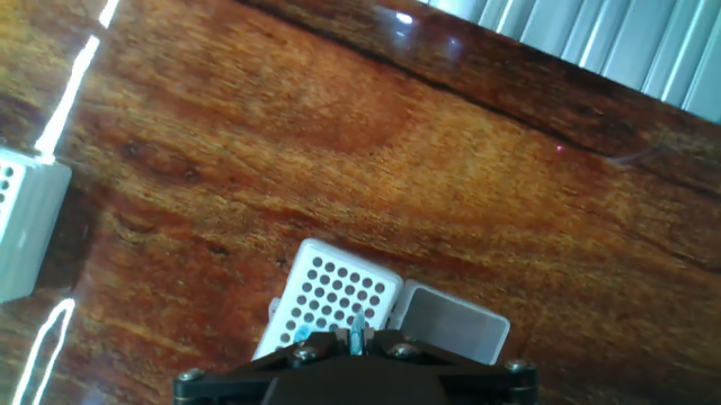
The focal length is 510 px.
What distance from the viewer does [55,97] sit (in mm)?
449

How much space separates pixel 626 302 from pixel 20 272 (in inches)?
20.49

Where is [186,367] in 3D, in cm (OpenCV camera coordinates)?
(-15.6, 14.9, 44.8)

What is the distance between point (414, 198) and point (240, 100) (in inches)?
6.96

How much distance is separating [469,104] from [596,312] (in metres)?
0.217

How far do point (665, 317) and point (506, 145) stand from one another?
0.683 ft

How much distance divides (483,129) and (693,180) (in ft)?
0.631

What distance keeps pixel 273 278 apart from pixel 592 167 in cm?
30.0

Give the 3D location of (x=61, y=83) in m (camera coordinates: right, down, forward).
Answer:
(-0.266, -0.101, 0.449)

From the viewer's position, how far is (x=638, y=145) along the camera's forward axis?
0.456 metres

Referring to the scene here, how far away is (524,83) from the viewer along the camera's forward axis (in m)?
0.455

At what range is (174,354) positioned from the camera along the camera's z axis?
449mm

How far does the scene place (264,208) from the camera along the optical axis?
45.1 centimetres

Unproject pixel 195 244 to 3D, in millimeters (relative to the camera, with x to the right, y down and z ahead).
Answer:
(-149, 41, 450)

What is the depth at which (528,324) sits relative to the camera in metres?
0.453

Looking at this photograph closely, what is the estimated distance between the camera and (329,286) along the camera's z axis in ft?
1.292

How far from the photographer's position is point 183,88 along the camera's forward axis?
451 millimetres

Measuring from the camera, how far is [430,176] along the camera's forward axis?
45.3 cm
